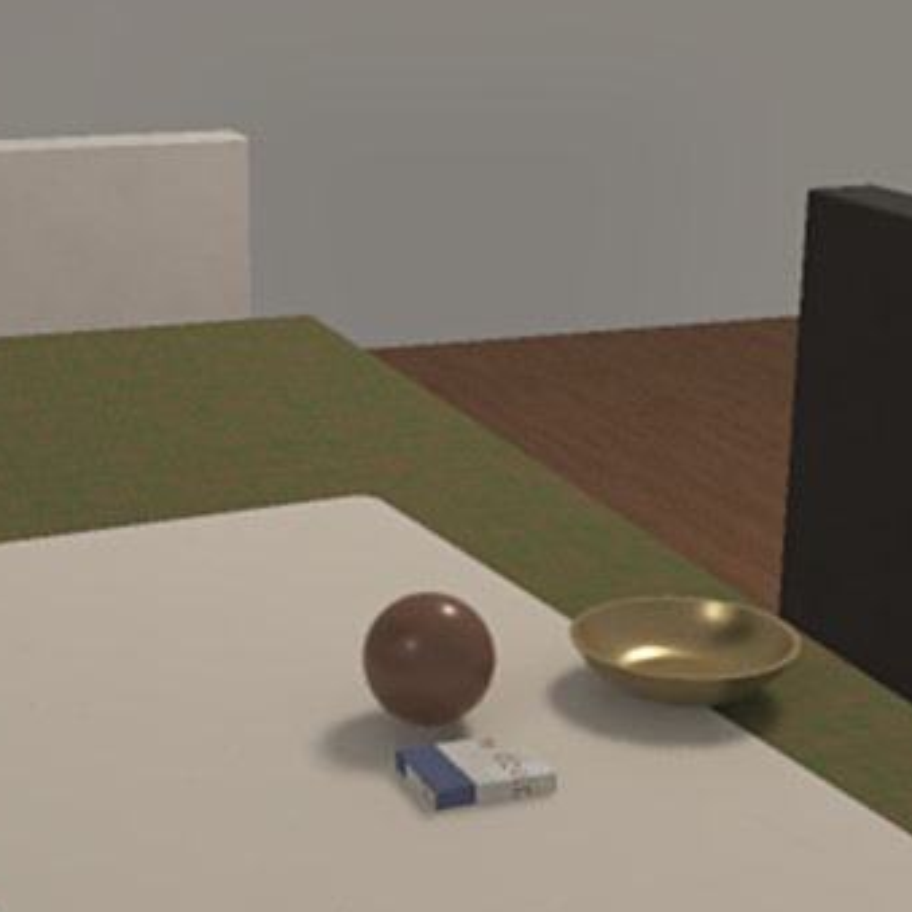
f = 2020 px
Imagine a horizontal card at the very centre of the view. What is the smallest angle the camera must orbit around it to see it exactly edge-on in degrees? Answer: 16
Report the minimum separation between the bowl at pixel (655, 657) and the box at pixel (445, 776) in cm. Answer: 6.1
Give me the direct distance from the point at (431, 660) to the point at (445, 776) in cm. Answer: 5.9
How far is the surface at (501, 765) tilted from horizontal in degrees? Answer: 1
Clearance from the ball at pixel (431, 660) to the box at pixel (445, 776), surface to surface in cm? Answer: 1.9
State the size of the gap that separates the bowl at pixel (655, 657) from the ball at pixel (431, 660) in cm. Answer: 4.4
